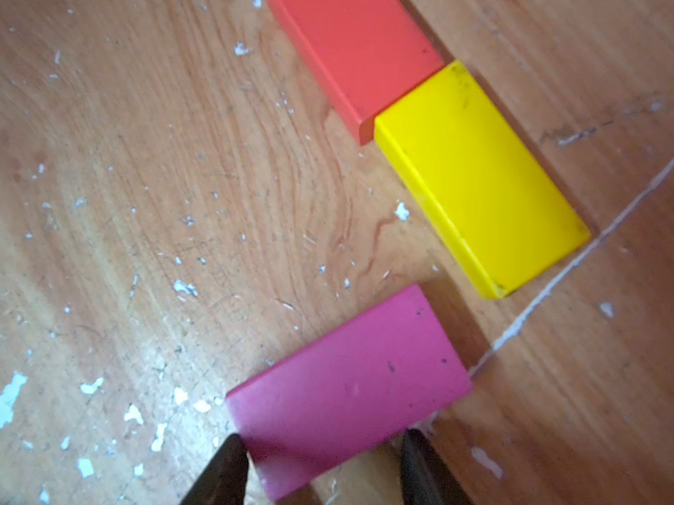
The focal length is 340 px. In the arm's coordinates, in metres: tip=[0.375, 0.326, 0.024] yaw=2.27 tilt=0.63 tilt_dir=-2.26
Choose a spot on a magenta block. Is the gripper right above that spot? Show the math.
Magenta block: pixel (348, 387)
Spot straight below the gripper: (328, 453)
Offset right in the picture ≈ 0.006 m
Offset up in the picture ≈ 0.018 m
Picture right, in the arm's axes = (cos(yaw), sin(yaw)) = (cos(2.27), sin(2.27)) = (-0.644, 0.765)
Picture up, in the arm's axes = (-sin(yaw), cos(yaw)) = (-0.765, -0.644)
Move = offset right × picture right + offset up × picture up = 0.006 × (-0.644, 0.765) + 0.018 × (-0.765, -0.644) = (-0.018, -0.007) m
Goal = tip + move = (0.375, 0.326) + (-0.018, -0.007) = (0.357, 0.319) m
Length of the move = √((-0.018)² + (-0.007)²) = 0.019 m
Lined up (within 0.02 m)? 0.019 < 0.02, so yes
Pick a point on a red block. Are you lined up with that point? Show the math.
Red block: pixel (348, 39)
Spot straight below the gripper: (328, 453)
Offset right in the picture ≈ 0.006 m
Offset up in the picture ≈ 0.115 m
Picture right, in the arm's axes = (cos(yaw), sin(yaw)) = (cos(2.27), sin(2.27)) = (-0.644, 0.765)
Picture up, in the arm's axes = (-sin(yaw), cos(yaw)) = (-0.765, -0.644)
Move = offset right × picture right + offset up × picture up = 0.006 × (-0.644, 0.765) + 0.115 × (-0.765, -0.644) = (-0.092, -0.069) m
Goal = tip + move = (0.375, 0.326) + (-0.092, -0.069) = (0.283, 0.257) m
Length of the move = √((-0.092)² + (-0.069)²) = 0.115 m
Lined up (within 0.02 m)? 0.115 ≥ 0.02, so no
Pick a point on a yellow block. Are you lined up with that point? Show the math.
Yellow block: pixel (473, 175)
Spot straight below the gripper: (328, 453)
Offset right in the picture ≈ 0.041 m
Offset up in the picture ≈ 0.071 m
Picture right, in the arm's axes = (cos(yaw), sin(yaw)) = (cos(2.27), sin(2.27)) = (-0.644, 0.765)
Picture up, in the arm's axes = (-sin(yaw), cos(yaw)) = (-0.765, -0.644)
Move = offset right × picture right + offset up × picture up = 0.041 × (-0.644, 0.765) + 0.071 × (-0.765, -0.644) = (-0.081, -0.014) m
Goal = tip + move = (0.375, 0.326) + (-0.081, -0.014) = (0.294, 0.312) m
Length of the move = √((-0.081)² + (-0.014)²) = 0.082 m
Lined up (within 0.02 m)? 0.082 ≥ 0.02, so no
